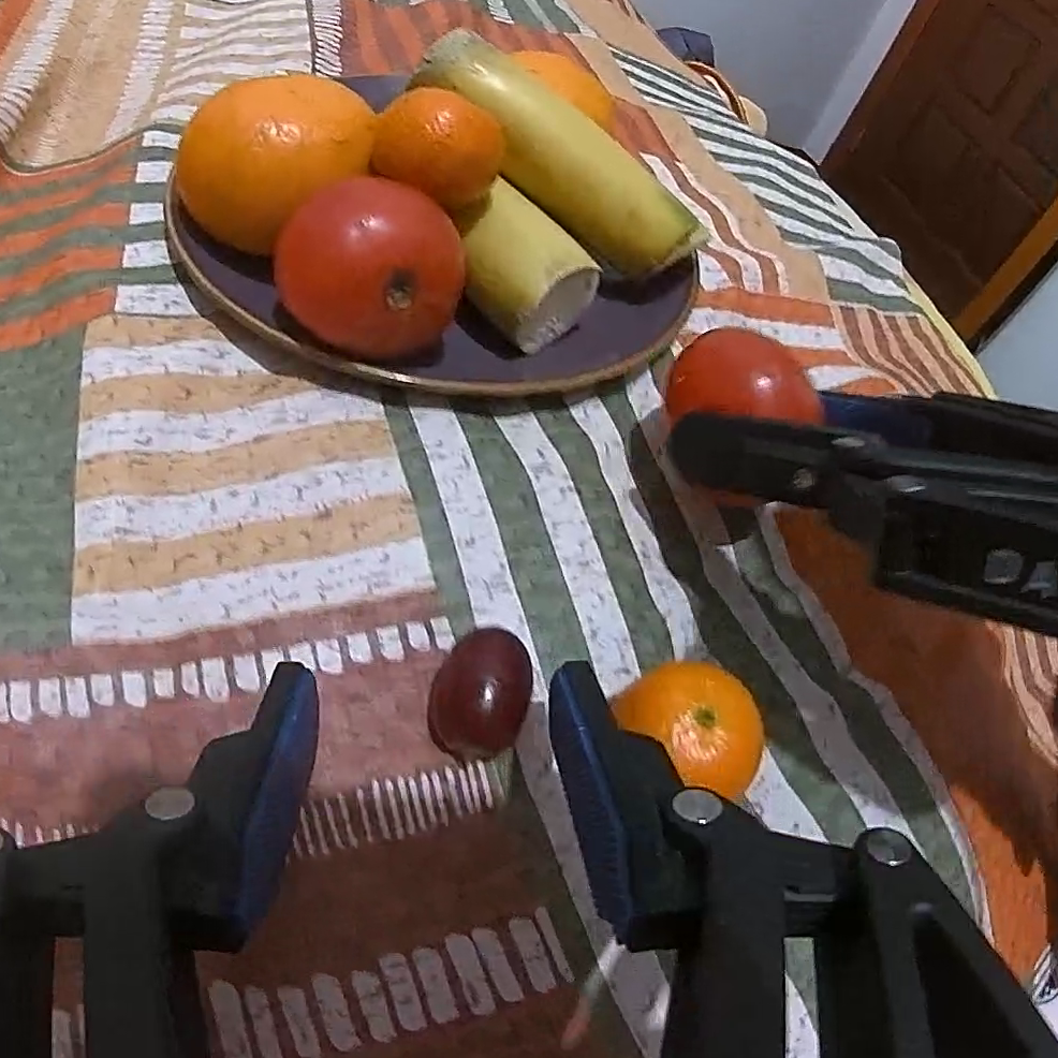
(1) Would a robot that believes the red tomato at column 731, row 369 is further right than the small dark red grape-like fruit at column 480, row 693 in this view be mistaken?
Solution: No
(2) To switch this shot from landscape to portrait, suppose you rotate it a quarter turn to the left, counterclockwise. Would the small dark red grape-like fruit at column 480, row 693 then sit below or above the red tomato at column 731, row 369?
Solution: Below
